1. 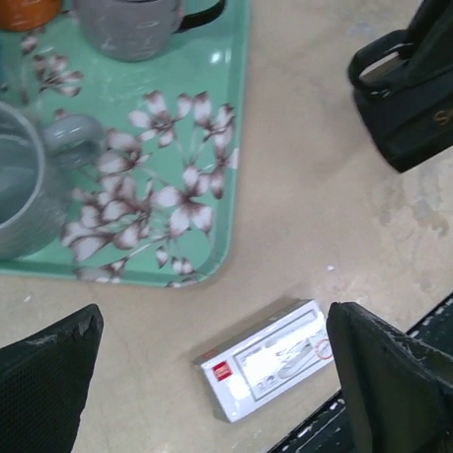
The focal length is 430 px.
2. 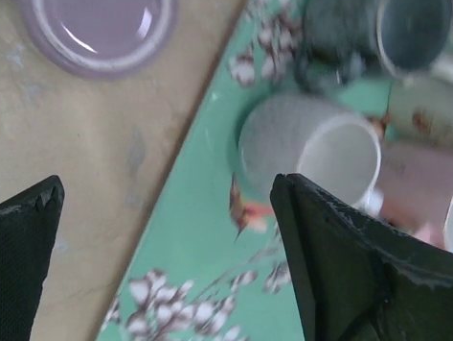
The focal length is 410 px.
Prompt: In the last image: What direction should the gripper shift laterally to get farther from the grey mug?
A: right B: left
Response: B

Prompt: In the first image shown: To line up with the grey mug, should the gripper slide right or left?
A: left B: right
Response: A

